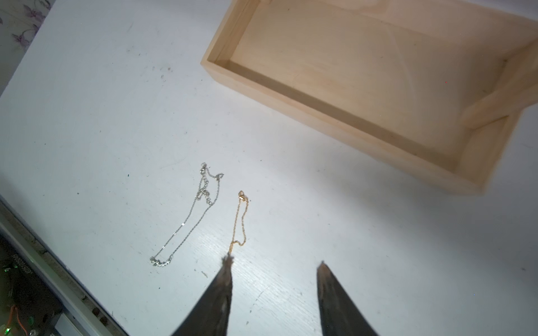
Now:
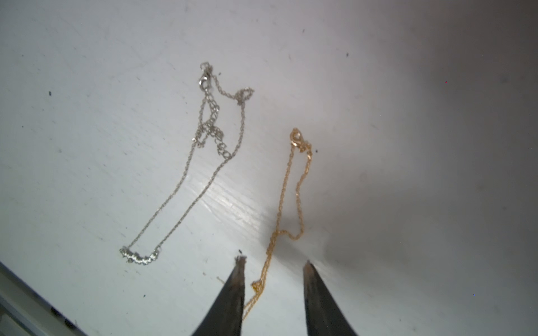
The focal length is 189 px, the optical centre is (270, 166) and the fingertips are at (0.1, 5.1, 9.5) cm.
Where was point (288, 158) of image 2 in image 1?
[238, 204]
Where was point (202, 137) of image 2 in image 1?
[199, 195]
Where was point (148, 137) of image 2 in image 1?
[174, 195]
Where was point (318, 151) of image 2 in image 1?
[251, 201]
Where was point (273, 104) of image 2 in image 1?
[231, 180]
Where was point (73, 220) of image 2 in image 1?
[126, 242]
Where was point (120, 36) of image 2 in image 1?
[167, 151]
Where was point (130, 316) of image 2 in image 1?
[148, 304]
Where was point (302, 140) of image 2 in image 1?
[244, 196]
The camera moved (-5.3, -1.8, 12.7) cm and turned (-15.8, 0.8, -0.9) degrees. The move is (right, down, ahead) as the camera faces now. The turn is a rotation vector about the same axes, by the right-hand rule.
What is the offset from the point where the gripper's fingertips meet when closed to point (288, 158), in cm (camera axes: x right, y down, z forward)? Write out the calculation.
In image 1: (238, 204)
Lens distortion: small
With the camera's turn undone = (238, 204) rotated by (15.8, -0.8, 0.9) degrees = (236, 151)
Parallax in x = 236 − 288 = -52 px
Pixels from centre = 236 − 270 = -34 px
Depth = (focal length × move right − pixels from centre × move ahead) ÷ parallax = (189 × (-5.3) − (-34) × 12.7) ÷ (-52) = (-1001.7 − (-431.8)) ÷ (-52) = -569.9 ÷ (-52) = 11.0 cm
Right of the camera = (x − centre x) × depth ÷ focal length = (288 − 270) × 11.0 ÷ 189 = 1.0 cm
Down from the camera = (y − centre y) × depth ÷ focal length = (158 − 166) × 11.0 ÷ 189 = -0.5 cm
Offset = (right, down, depth) − fingertips = (1.0, -0.5, 11.0) − (0.1, 5.1, 9.5) = (0.9, -5.6, 1.5) cm
Would closing now pinch that exact spot? no
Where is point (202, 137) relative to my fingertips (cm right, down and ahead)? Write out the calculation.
In image 1: (199, 195)
Lens distortion: small
With the camera's turn undone = (199, 195) rotated by (15.8, -0.8, 0.9) degrees = (196, 141)
Parallax in x = 196 − 202 = -6 px, too small to triangulate
Depth by eye ≈ 11.5 cm
Right of the camera = (x − centre x) × depth ÷ focal length = (202 − 270) × 11.5 ÷ 189 = -4.1 cm
Down from the camera = (y − centre y) × depth ÷ focal length = (137 − 166) × 11.5 ÷ 189 = -1.8 cm
Offset = (right, down, depth) − fingertips = (-4.1, -1.8, 11.5) − (0.1, 5.1, 9.5) = (-4.2, -6.9, 2.0) cm
Would closing now pinch that exact spot? no
